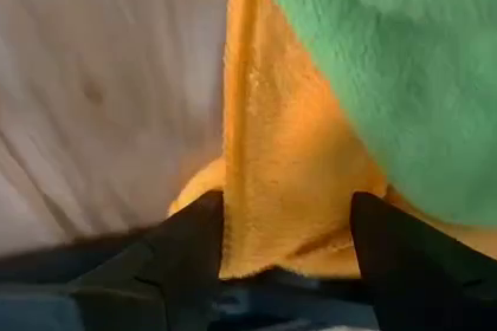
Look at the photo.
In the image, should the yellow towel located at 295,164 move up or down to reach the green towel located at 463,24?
up
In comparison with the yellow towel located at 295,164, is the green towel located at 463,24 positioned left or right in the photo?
right
